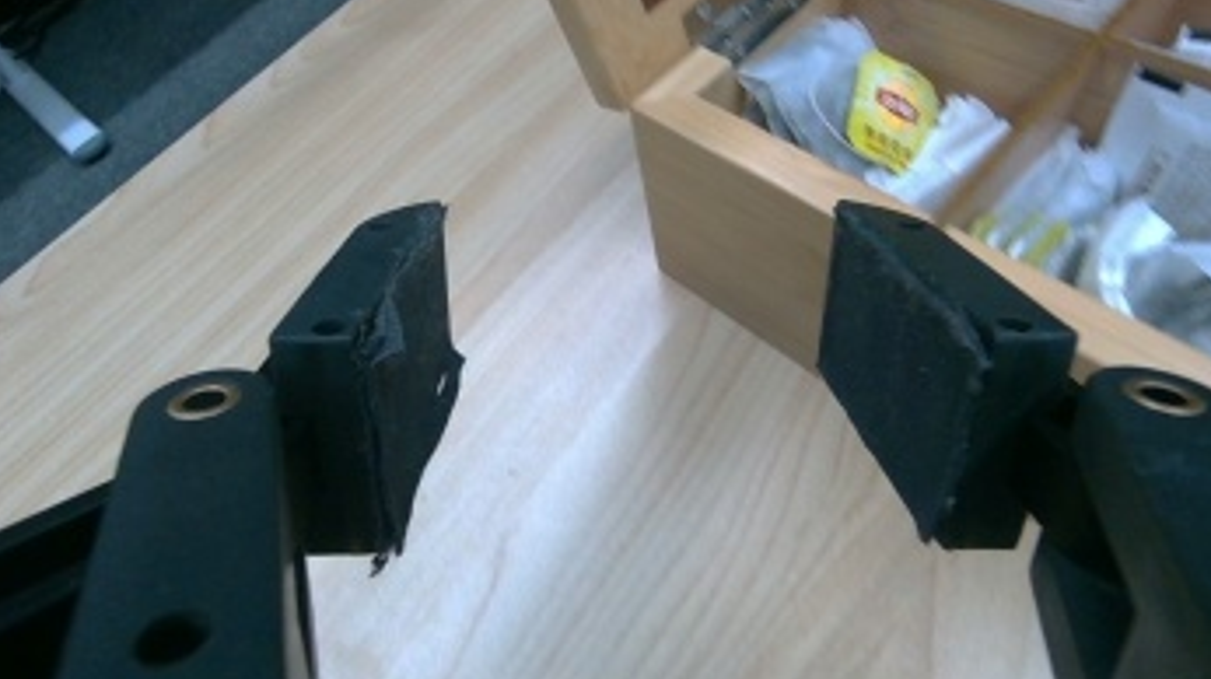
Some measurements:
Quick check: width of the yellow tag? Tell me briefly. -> 2.3 cm wide.
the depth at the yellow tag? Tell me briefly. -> Somewhere near 20.7 cm.
